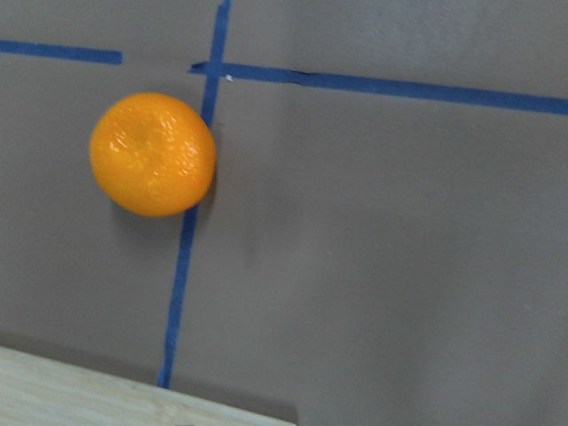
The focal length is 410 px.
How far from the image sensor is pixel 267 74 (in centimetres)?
28.1

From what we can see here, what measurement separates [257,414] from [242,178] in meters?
0.161

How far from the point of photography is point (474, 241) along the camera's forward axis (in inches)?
10.15

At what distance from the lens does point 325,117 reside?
0.274m

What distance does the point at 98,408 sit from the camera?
0.292 m

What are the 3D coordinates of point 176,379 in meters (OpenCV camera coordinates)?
(-0.077, 0.119, 0.290)

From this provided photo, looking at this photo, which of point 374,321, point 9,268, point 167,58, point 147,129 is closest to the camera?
point 147,129

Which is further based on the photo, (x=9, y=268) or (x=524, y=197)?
(x=9, y=268)

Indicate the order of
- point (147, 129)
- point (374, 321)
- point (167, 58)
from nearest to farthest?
point (147, 129), point (374, 321), point (167, 58)

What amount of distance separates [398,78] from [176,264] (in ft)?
0.646

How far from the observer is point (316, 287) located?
0.901 feet

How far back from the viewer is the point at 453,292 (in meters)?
0.260

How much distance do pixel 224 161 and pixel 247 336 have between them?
0.402 feet

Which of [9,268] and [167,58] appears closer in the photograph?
[167,58]

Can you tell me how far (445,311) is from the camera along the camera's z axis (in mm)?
260

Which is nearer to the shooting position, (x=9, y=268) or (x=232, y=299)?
(x=232, y=299)

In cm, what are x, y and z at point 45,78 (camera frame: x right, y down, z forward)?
(-18.2, -10.1, 31.1)

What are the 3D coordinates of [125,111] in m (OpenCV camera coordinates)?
(-0.095, -0.060, 0.245)

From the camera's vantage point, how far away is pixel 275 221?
11.01 inches

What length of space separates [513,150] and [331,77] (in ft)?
0.406

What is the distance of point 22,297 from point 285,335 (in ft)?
0.674

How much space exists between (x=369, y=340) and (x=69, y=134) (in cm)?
26.2

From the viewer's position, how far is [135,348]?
296mm
